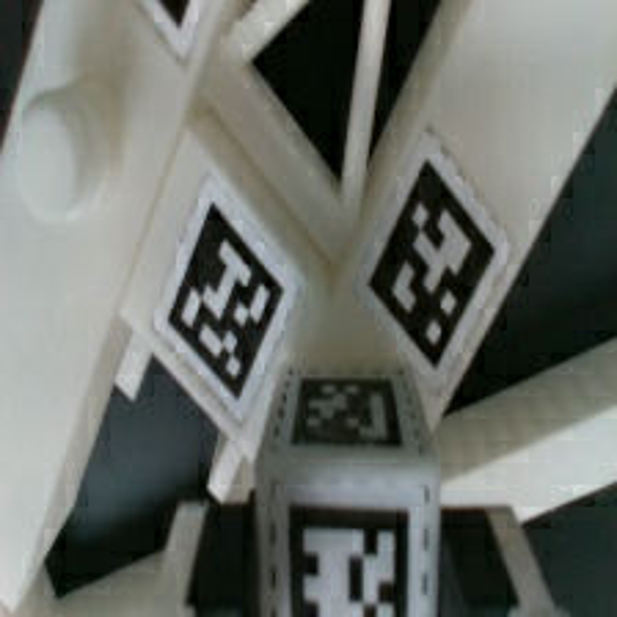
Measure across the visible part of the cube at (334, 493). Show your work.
Real size: about 2.9 cm
Edge pixels: (257, 493), (436, 493)
Size in pixels = 436 - 257 = 179 px
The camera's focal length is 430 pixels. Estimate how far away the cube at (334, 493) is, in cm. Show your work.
Distance from the camera = focal length * real size / size in pixels = 430 * 2.9 / 179 = 7.0 cm
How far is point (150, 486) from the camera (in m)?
0.227
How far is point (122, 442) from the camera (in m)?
0.222
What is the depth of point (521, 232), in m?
0.097
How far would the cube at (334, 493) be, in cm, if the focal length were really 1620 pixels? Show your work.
Distance from the camera = focal length * real size / size in pixels = 1620 * 2.9 / 179 = 26.2 cm
